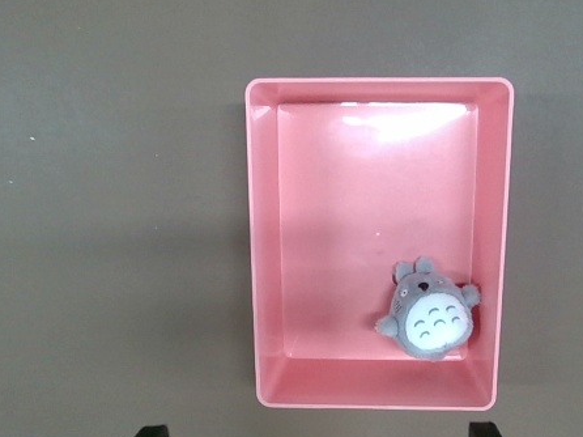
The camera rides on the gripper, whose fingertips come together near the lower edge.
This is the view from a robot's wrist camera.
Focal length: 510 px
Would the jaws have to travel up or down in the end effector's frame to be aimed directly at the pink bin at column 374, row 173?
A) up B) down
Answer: A
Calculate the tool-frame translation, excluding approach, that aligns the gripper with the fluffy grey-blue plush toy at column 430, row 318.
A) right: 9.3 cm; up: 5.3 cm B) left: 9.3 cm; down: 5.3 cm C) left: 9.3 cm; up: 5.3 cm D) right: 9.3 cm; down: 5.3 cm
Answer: D
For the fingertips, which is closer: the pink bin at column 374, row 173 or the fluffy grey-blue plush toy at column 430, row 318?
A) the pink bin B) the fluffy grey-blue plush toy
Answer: B
